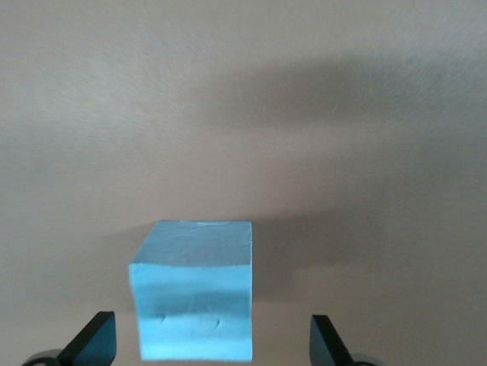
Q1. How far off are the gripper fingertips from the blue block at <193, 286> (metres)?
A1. approximately 0.028 metres

